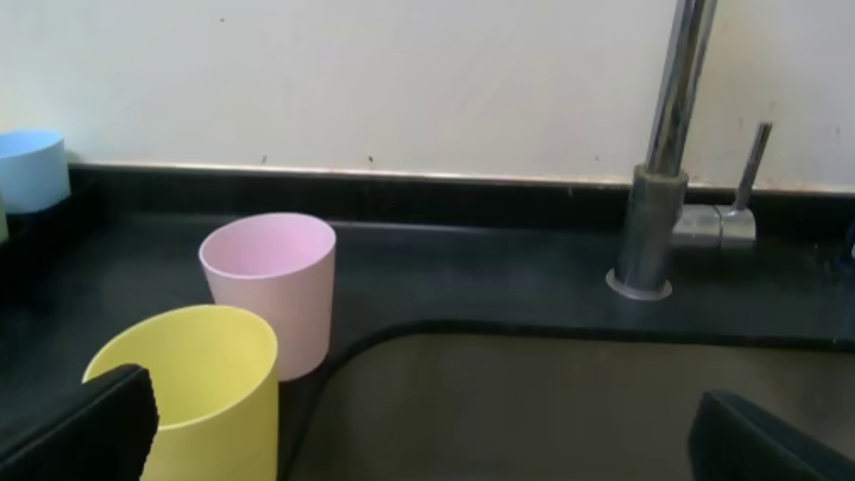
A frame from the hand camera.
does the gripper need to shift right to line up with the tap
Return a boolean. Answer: true
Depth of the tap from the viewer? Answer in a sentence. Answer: The camera is 0.383 m from the tap.
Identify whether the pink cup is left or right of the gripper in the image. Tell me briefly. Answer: Left, as far as I can tell.
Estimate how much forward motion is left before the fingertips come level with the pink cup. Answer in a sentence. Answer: I'd say 0.171 m.
